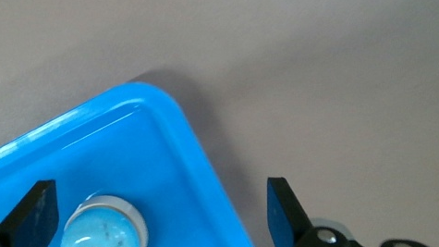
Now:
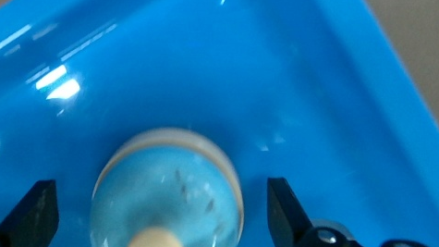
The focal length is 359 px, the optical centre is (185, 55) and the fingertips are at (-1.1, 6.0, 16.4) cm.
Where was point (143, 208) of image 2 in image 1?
[87, 241]
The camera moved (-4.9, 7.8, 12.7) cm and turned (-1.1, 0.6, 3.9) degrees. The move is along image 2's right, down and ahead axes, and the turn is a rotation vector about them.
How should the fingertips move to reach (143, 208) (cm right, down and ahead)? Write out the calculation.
Same point in image 1: (87, 241)
Lens distortion: small
With the camera's turn undone = (87, 241) rotated by (1.1, -0.6, -3.9) degrees = (97, 239)
Parallax in x = 97 - 143 = -46 px
Pixels from centre = 97 - 185 = -88 px
Depth = (focal length * move right - pixels from centre * move ahead) / parallax = (359 * (-4.9) - (-88) * 12.7) / (-46) = (-1759.1 - (-1117.6)) / (-46) = -641.5 / (-46) = 13.9 cm
Right of the camera = (x - centre x) * depth / focal length = (143 - 185) * 13.9 / 359 = -1.6 cm
Down from the camera = (y - centre y) * depth / focal length = (208 - 55) * 13.9 / 359 = 5.9 cm
From the fingertips = (right, down, depth) - fingertips = (-1.6, 5.9, 13.9) - (-1.1, 6.0, 16.4) = (-0.5, -0.1, -2.5) cm
Is that point where the fingertips would close? yes
